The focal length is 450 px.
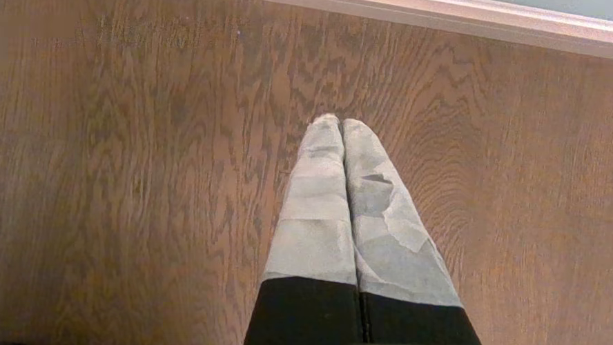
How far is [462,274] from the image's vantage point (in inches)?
24.03

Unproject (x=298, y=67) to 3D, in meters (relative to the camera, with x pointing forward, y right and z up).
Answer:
(0.590, -0.011, 0.140)

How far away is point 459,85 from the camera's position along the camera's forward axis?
601 millimetres

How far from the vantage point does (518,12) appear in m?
0.52

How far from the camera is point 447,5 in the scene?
0.52m

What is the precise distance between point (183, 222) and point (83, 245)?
135mm

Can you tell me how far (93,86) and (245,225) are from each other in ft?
0.90

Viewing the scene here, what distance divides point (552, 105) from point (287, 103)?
14.30 inches

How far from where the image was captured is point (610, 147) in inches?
24.33

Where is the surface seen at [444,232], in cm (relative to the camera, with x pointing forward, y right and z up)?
(60.7, 18.5, -8.0)

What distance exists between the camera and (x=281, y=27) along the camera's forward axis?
587mm

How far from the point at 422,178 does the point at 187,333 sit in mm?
376

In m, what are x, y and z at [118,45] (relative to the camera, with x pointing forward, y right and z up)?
(0.576, -0.250, 0.168)

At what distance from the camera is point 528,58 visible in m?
0.60

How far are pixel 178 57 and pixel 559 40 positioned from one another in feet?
1.64

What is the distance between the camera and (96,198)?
584mm

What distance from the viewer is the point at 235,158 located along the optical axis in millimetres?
592

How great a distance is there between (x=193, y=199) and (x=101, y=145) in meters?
0.14
